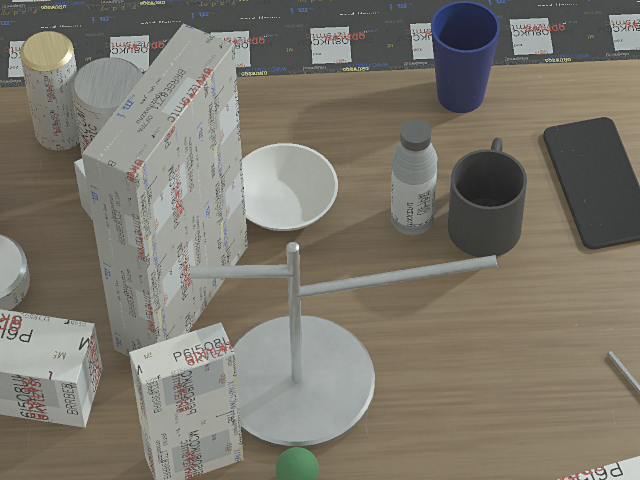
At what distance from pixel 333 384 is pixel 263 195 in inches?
9.61

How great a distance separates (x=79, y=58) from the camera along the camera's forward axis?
3.220m

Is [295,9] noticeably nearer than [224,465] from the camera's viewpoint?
No

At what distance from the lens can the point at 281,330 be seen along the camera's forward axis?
6.542ft

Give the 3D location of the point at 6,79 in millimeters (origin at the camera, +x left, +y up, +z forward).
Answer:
(485, 248, 3196)

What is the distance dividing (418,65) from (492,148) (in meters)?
1.166

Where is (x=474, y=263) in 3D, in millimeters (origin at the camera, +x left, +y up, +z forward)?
(-137, -21, 1825)

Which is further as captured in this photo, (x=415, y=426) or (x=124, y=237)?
(x=415, y=426)

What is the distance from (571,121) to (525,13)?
1130 mm

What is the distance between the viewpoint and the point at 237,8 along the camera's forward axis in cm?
327.8

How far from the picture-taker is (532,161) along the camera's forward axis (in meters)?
2.131

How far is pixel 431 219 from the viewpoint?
207.3 cm

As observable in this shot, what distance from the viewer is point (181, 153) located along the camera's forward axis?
1.812 m

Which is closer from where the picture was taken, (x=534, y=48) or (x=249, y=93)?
(x=249, y=93)

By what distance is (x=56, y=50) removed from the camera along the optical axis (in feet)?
6.724

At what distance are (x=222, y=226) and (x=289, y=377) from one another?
0.158 metres

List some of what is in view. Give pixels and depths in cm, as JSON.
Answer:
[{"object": "mug", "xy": [487, 202], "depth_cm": 209.5}, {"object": "can", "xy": [50, 88], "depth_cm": 206.0}]

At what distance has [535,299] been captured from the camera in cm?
202.9
